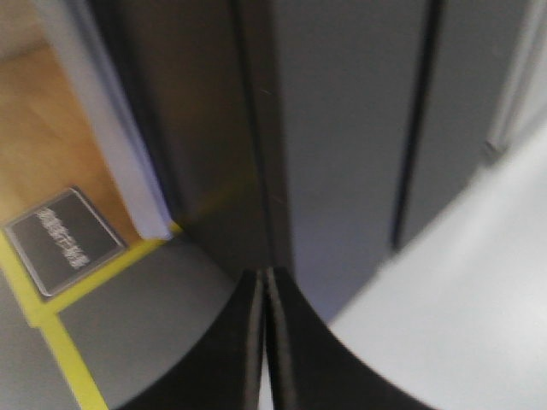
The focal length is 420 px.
depth check: point (x=289, y=37) vs point (x=515, y=384), which is farther
=> point (x=515, y=384)
Point (x=214, y=376) — depth in m?
=> 0.066m
Estimate how far from the lens point (x=296, y=58) is. Answer in m.
=> 0.571m
